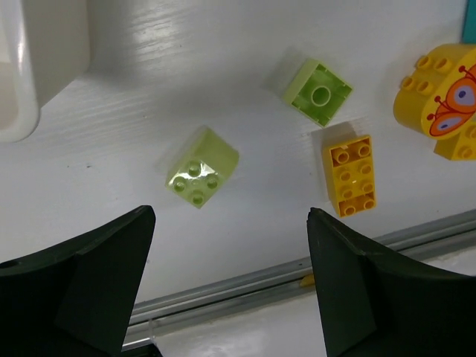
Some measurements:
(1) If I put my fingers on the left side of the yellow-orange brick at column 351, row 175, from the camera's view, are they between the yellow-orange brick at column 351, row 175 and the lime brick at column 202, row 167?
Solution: yes
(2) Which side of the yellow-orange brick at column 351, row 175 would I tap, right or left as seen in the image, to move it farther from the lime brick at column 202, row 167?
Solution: left
